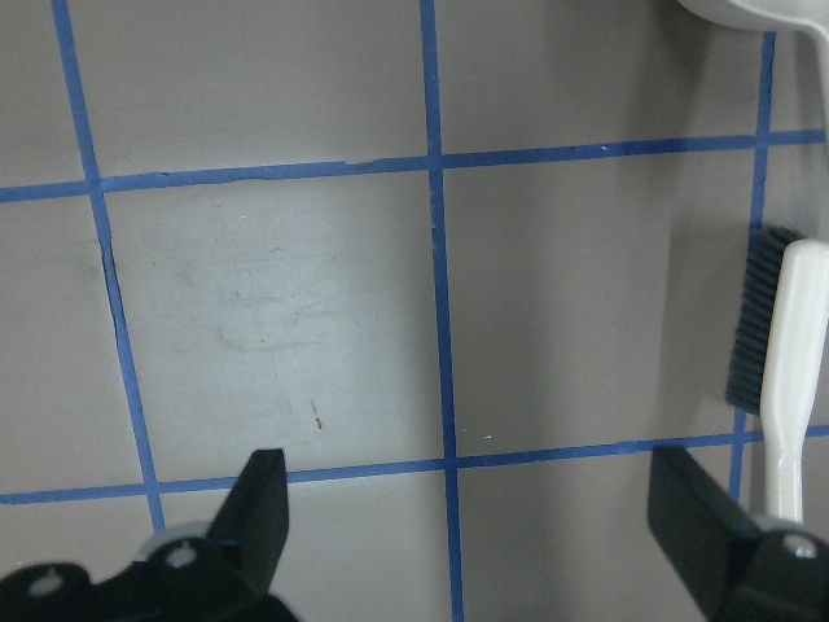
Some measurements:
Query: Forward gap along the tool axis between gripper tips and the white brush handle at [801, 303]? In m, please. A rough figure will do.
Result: ~0.27 m
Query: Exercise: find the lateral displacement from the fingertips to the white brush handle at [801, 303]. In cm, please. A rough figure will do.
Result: Right 24 cm
